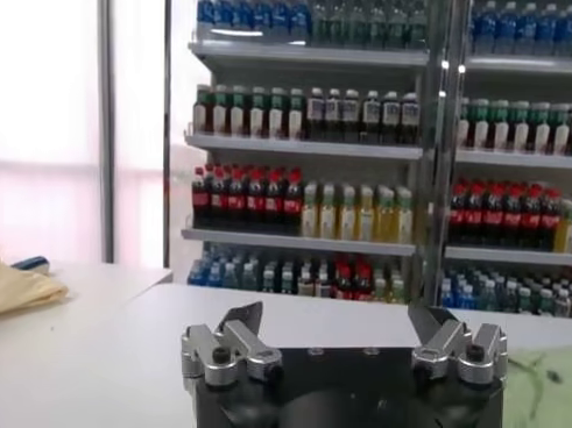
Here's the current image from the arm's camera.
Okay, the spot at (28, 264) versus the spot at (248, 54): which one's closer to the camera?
spot at (28, 264)
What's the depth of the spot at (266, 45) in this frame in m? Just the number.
1.4
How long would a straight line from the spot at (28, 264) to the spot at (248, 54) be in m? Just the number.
1.0
